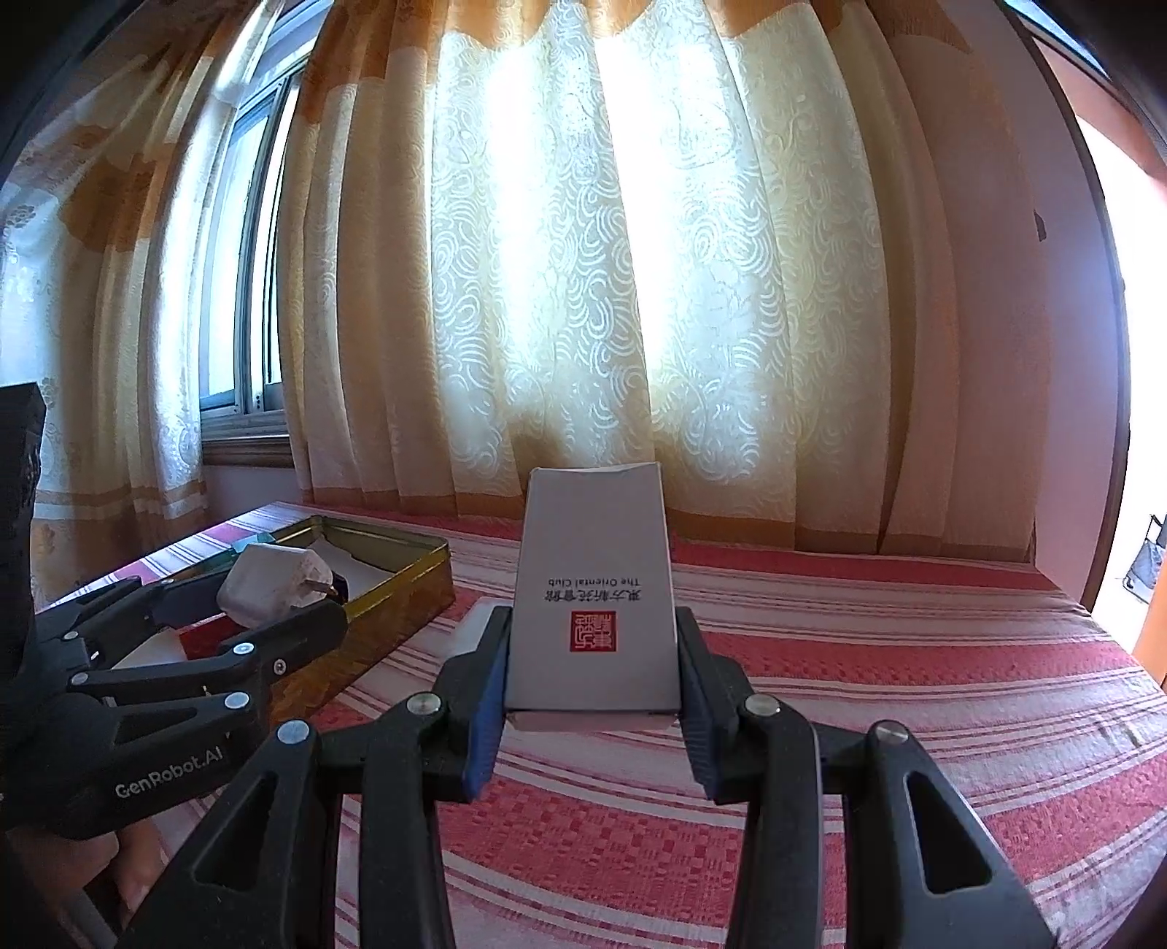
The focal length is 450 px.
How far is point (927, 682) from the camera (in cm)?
22.5
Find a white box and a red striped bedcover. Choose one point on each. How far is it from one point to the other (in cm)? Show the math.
White box: pixel (593, 620), depth ~ 10.5 cm
Red striped bedcover: pixel (593, 838), depth ~ 15.4 cm
Gap in the image plane ~ 11.6 cm
Depth gap = 15.4 - 10.5 = 4.9 cm
Straight-line distance = sqrt(gap in the image plane**2 + depth gap**2) = sqrt(11.6**2 + 4.9**2) = 12.6 cm
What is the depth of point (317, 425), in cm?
57.3
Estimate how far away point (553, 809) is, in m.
0.170
